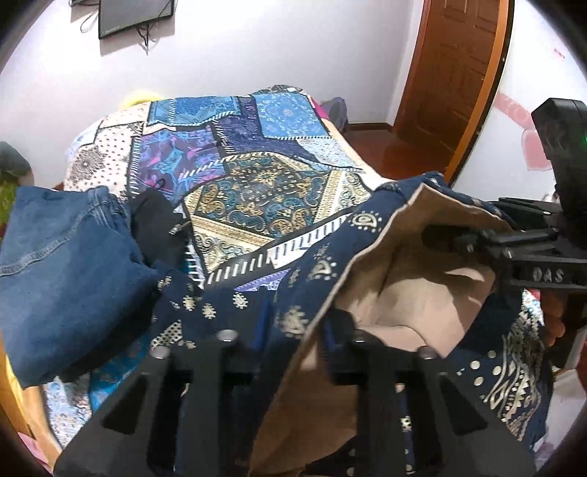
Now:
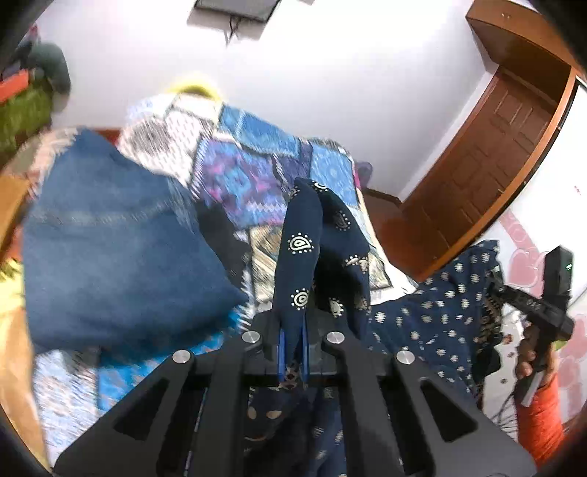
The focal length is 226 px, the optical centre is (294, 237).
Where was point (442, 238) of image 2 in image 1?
[445, 146]
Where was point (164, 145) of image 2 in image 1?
[98, 164]
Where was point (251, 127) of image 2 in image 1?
[185, 108]
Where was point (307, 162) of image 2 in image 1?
[253, 113]
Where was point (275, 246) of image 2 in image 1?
[210, 203]
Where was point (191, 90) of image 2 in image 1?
hidden
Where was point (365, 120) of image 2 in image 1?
[318, 58]
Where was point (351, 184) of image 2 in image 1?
[313, 116]
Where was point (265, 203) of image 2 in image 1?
[199, 167]
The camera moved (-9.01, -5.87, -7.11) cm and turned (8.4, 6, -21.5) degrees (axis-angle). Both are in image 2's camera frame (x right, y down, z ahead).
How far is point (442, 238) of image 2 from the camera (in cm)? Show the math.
Same point in image 1: (445, 146)
Lens distortion: too large to triangulate
Depth by eye ≈ 175.9 cm
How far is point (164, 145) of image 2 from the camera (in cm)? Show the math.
Same point in image 1: (98, 164)
Lens distortion: too large to triangulate
Depth by eye ≈ 37.0 cm
